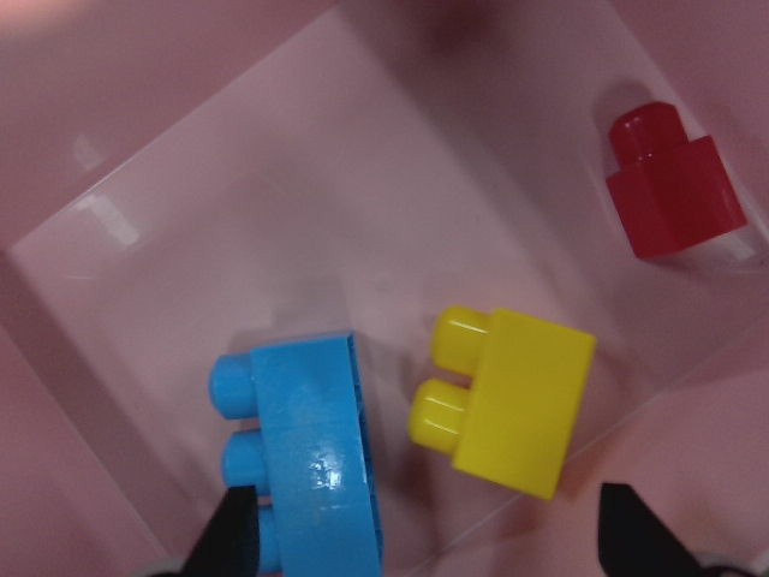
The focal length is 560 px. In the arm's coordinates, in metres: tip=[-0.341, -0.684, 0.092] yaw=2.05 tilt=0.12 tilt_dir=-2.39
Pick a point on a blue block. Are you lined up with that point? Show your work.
Blue block: at (305, 457)
Going straight down, the gripper lands at: (424, 440)
Offset right in the picture ≈ -0.045 m
Offset up in the picture ≈ -0.005 m
Picture right, in the arm's axes = (cos(yaw), sin(yaw)) = (cos(2.05), sin(2.05)) = (-0.461, 0.887)
Picture up, in the arm's axes = (-sin(yaw), cos(yaw)) = (-0.887, -0.461)
Move = offset right × picture right + offset up × picture up = -0.045 × (-0.461, 0.887) + (-0.005) × (-0.887, -0.461) = (0.025, -0.038) m
Target = tip + move = (-0.341, -0.684) + (0.025, -0.038) = (-0.316, -0.722) m
Distance to move = √(0.025² + (-0.038)²) = 0.045 m
Lined up (within 0.02 m)? 0.045 ≥ 0.02, so no
